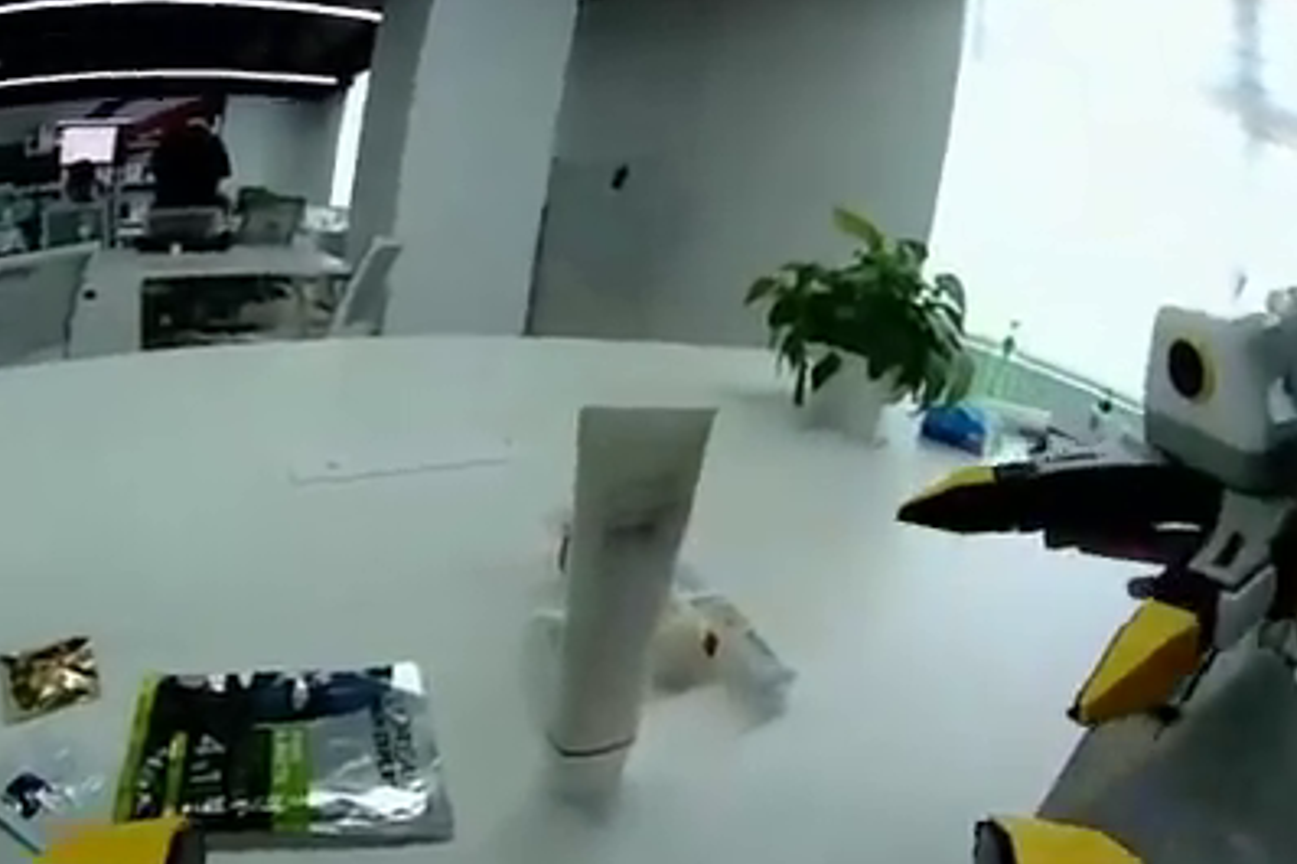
- In a nearest-first ordering of the potted plant and the white tube by distance from the camera, would placing the white tube second be wrong or correct?
- wrong
- Suppose someone mistakenly exchanged the positions of the potted plant and the white tube. Would the potted plant end up on the left or right of the white tube from this camera's view?
- left
- If the potted plant were moved to the other side of the white tube, which way would it travel in the picture, left or right?
- left
- If a function returns true when its first argument is nearer the camera, does `check(the potted plant, the white tube)` return true?
- no
